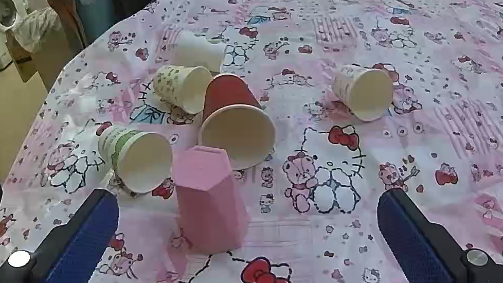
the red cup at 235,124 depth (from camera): 34.5 centimetres
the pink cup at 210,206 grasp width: 5.2 centimetres
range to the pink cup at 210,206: 24.2 centimetres
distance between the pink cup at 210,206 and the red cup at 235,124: 12.0 centimetres
